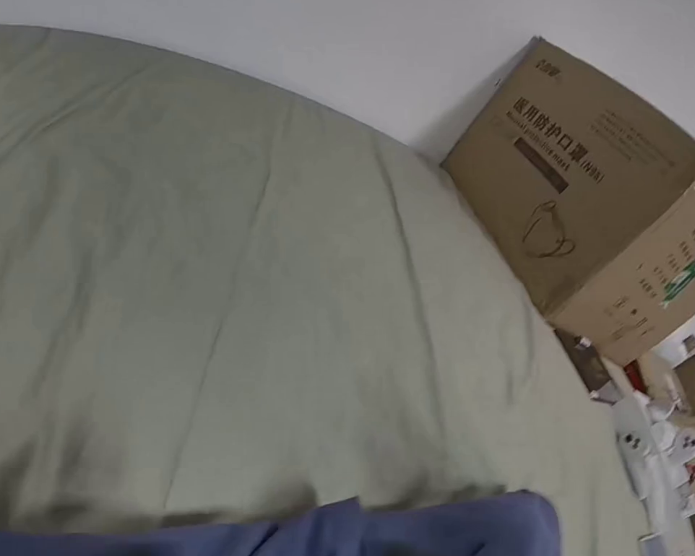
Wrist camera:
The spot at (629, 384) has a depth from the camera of 94.0cm.
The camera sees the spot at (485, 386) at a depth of 45.3cm.
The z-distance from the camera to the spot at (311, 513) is 20.1cm.
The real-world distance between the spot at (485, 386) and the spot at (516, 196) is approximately 62.8cm.
